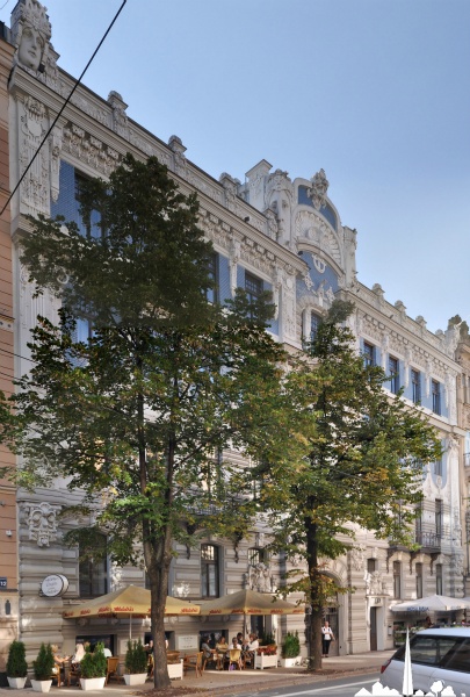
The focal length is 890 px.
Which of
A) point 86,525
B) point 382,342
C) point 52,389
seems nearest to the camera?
point 52,389

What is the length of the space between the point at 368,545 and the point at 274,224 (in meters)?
16.2

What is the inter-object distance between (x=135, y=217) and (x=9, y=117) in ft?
20.0

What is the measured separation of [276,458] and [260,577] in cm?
1386

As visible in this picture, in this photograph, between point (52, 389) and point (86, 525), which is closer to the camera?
point (52, 389)

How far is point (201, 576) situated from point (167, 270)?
46.3 feet

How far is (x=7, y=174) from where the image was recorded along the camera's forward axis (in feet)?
83.8

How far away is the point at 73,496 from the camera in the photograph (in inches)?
1022

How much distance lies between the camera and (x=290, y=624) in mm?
35062

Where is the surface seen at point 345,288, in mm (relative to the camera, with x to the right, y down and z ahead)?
(5400, -2927, 43750)

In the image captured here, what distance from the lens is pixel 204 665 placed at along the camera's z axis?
27531 millimetres

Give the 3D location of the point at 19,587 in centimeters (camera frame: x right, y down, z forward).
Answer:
(-571, 631, 2364)

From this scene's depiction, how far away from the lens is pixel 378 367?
2980cm

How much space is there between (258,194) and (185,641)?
19595 mm

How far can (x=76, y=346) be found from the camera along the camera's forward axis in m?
20.9

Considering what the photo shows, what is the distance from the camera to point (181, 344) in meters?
22.8

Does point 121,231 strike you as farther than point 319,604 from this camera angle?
No

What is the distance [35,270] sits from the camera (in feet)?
77.6

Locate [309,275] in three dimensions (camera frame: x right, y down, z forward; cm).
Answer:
(339, -331, 4075)

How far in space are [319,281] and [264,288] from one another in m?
5.28

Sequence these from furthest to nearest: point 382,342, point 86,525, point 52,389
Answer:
point 382,342
point 86,525
point 52,389

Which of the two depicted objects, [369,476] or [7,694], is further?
[369,476]

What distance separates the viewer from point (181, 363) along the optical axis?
72.4 feet
